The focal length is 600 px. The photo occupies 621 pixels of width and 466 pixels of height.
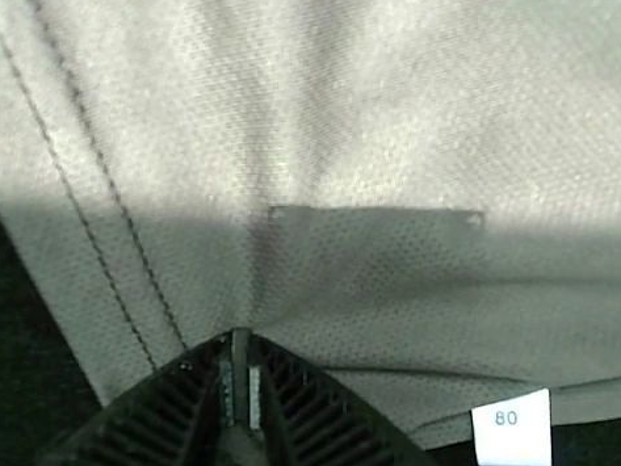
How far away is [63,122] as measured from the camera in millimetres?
117

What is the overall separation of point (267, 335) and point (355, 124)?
4.9 cm

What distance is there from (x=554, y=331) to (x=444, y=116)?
55mm

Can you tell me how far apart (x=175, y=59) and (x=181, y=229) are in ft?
0.110

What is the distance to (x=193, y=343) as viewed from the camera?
4.96 inches

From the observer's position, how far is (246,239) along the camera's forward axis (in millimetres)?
124

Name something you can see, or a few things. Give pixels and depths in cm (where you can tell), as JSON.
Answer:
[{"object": "white size tag", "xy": [513, 431]}, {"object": "grey shirt", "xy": [389, 116], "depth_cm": 12.5}]

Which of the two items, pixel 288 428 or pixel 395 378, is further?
pixel 395 378

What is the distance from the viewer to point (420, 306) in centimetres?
13.1

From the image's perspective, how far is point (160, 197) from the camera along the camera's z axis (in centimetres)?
12.1

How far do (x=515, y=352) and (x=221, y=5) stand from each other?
0.096 meters

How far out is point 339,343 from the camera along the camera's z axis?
129 mm

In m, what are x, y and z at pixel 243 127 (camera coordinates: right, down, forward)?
(-0.014, -0.021, 0.121)

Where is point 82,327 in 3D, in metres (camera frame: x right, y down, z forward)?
(-0.047, 0.019, 0.121)

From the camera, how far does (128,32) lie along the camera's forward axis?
117 millimetres

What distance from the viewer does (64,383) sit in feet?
0.433
